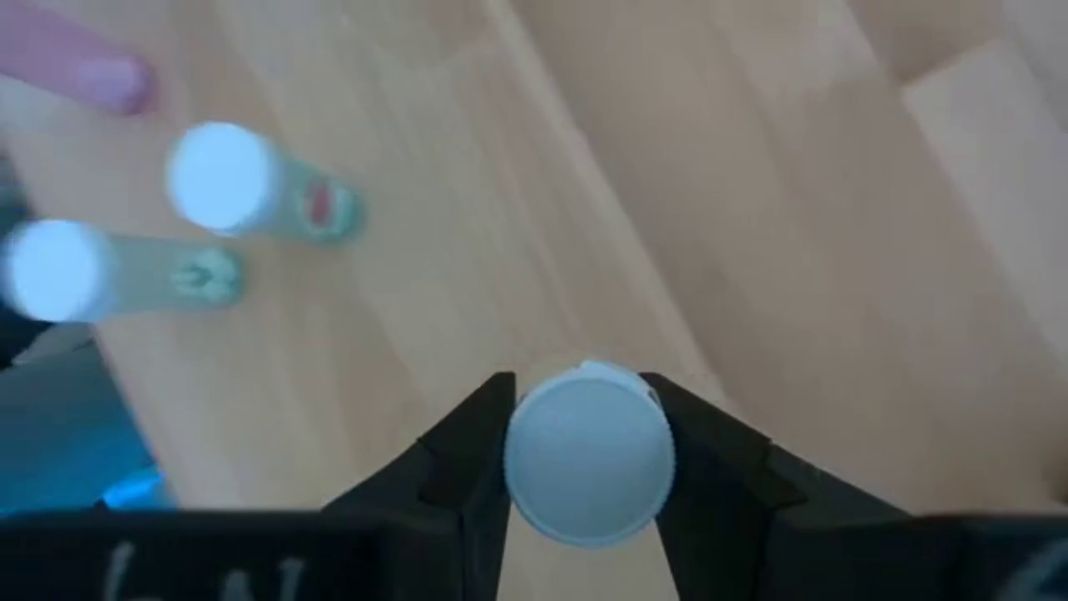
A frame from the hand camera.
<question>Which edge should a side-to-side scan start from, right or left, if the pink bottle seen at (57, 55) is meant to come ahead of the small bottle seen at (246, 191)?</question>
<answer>left</answer>
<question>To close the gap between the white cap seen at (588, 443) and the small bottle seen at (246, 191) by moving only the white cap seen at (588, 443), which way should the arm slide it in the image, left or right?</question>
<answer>left</answer>
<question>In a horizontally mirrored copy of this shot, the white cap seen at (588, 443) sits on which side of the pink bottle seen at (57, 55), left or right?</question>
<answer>left</answer>
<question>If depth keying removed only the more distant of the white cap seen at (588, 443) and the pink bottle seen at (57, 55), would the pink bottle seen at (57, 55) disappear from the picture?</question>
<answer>yes</answer>
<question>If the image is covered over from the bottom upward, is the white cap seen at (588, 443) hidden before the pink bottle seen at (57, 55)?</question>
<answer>yes</answer>
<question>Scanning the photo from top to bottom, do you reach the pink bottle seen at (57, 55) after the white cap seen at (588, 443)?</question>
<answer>no</answer>
